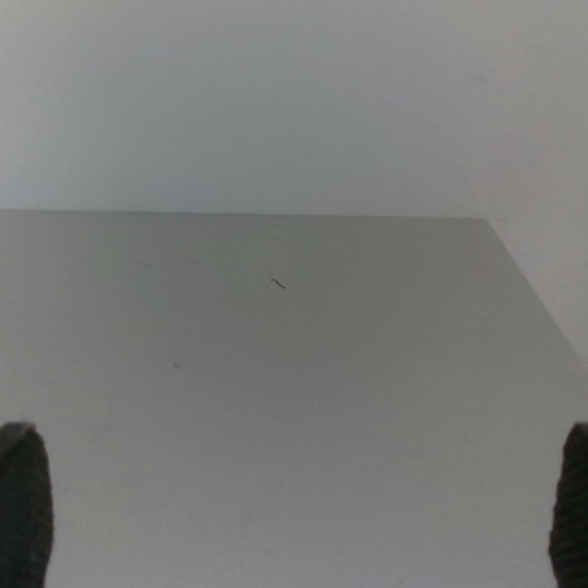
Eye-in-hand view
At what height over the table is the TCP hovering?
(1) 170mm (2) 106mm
1

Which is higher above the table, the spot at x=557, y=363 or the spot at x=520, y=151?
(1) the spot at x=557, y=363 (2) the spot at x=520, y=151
2

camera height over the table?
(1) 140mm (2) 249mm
2

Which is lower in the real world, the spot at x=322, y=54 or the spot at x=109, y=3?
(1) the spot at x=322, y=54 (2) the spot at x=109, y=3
1

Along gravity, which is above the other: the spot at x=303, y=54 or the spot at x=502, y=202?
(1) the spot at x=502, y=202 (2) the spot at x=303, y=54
2

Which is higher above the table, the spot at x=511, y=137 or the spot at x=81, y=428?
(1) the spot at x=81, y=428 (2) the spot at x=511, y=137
2

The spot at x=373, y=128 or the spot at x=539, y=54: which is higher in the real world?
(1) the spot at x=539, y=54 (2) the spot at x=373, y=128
1

